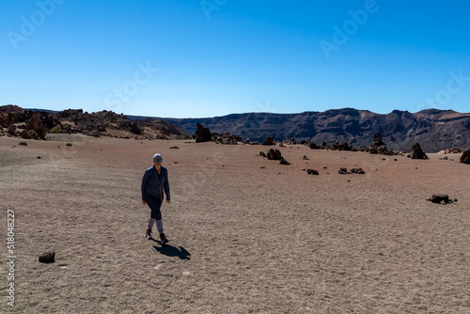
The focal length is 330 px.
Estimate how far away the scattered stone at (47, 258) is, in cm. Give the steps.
Opposite edges: (38, 257), (55, 257)
True size ≈ 33.8 cm
Size in the image = 55 - 38 = 17 px
Distance from the camera = focal length * true size / size in the image = 330 * 33.8 / 17 = 656.1 cm
